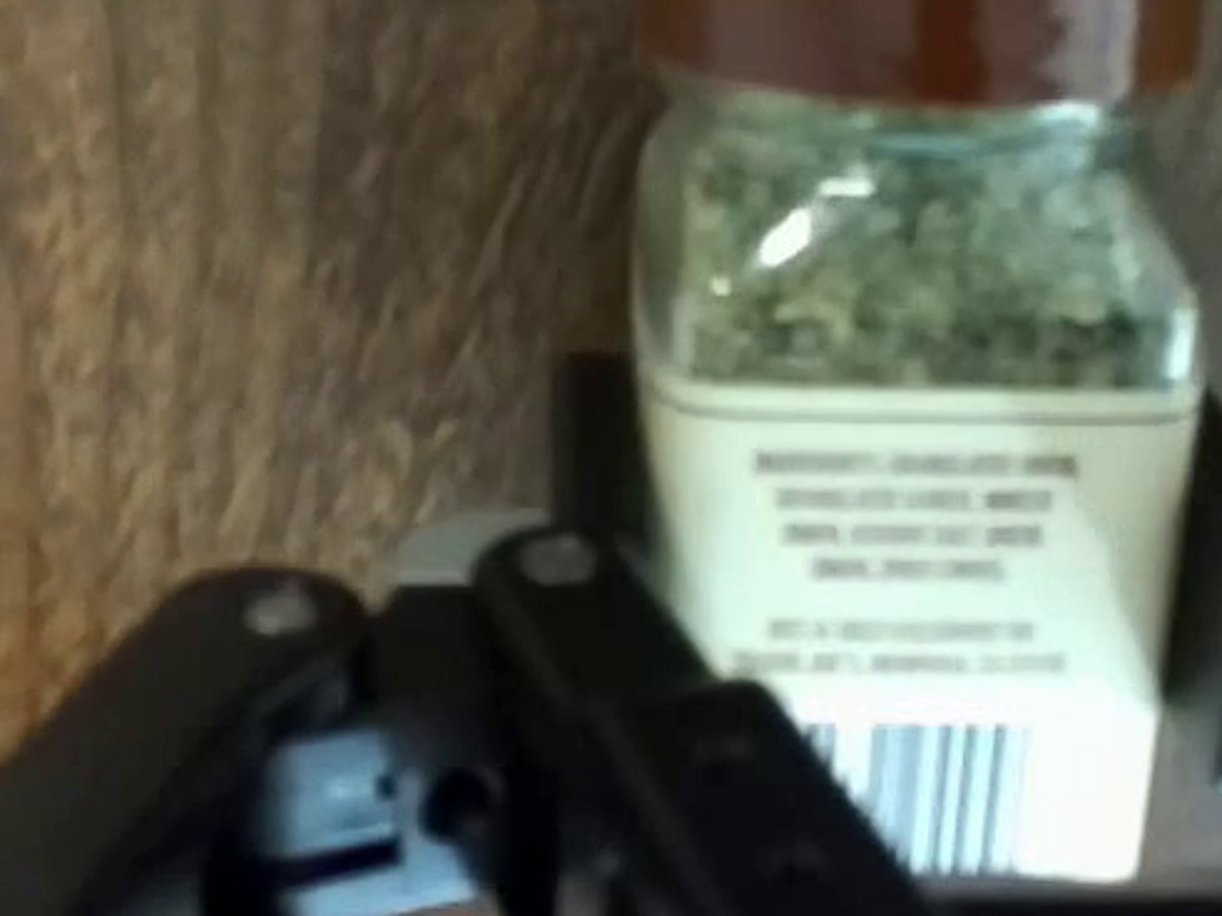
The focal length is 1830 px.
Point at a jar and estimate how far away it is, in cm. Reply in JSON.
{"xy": [919, 270], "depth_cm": 13.6}
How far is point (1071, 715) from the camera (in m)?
0.14
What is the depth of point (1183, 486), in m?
0.14
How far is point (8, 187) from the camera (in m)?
0.19
